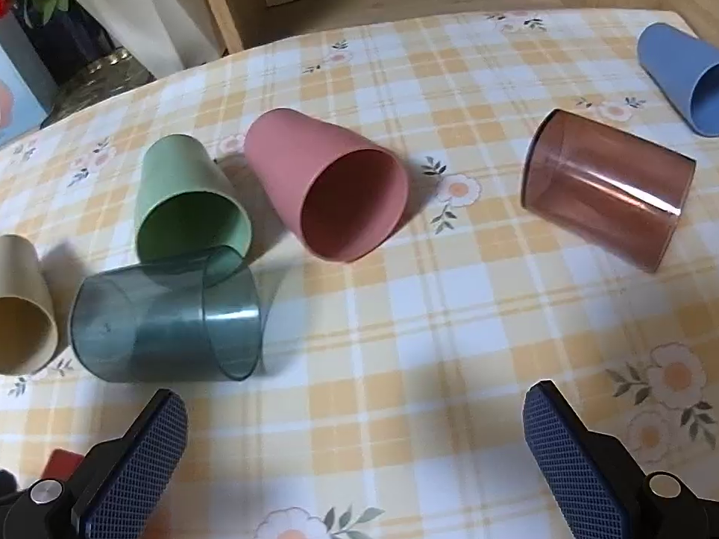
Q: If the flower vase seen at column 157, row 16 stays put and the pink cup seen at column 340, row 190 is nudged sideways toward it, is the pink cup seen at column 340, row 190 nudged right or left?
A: left
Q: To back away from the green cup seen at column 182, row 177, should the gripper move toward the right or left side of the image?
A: right
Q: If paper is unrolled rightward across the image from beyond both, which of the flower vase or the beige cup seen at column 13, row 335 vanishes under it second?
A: the flower vase
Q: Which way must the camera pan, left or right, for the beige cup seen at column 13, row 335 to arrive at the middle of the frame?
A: left
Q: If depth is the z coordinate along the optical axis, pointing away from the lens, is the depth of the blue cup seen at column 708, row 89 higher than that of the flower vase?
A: no
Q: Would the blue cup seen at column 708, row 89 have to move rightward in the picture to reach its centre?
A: no
